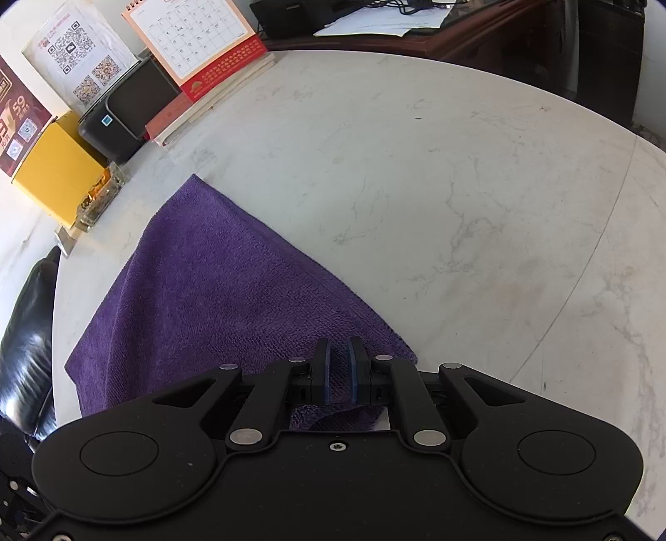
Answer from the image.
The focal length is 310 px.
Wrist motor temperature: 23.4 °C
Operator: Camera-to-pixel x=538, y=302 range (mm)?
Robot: Approx. 145 millimeters.
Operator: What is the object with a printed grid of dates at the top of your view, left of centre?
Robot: A desk calendar
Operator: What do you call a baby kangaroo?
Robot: A joey
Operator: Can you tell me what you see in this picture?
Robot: A black gripper is over a purple cloth on a pale marbled surface, with a calendar, QR code signs and a yellow object near the upper left edge.
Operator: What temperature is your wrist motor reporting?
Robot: My wrist motor is reporting 23.4 °C.
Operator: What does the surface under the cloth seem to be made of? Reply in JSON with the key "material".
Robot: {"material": "marble or marble-look stone"}
